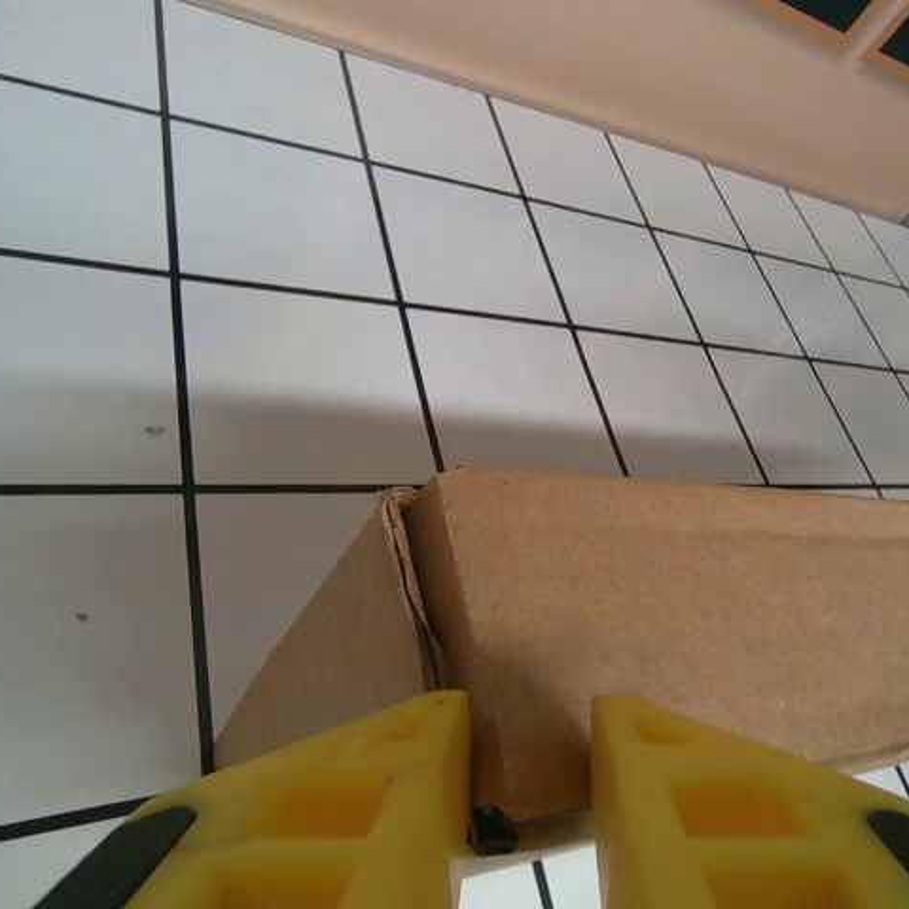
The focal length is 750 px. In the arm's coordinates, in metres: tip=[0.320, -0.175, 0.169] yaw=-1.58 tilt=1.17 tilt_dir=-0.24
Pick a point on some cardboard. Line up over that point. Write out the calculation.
Cardboard: pixel (849, 633)
Spot straight below the gripper: (526, 731)
Offset right in the picture ≈ 0.067 m
Offset up in the picture ≈ 0.027 m
Picture right, in the arm's axes = (cos(yaw), sin(yaw)) = (cos(-1.58), sin(-1.58)) = (-0.009, -1.000)
Picture up, in the arm's axes = (-sin(yaw), cos(yaw)) = (1.000, -0.009)
Move = offset right × picture right + offset up × picture up = 0.067 × (-0.009, -1.000) + 0.027 × (1.000, -0.009) = (0.026, -0.067) m
New position = tip + move = (0.320, -0.175) + (0.026, -0.067) = (0.346, -0.242) m
Length of the move = √(0.026² + (-0.067)²) = 0.072 m
Lined up to begin with (within 0.02 m)? 0.072 ≥ 0.02, so no
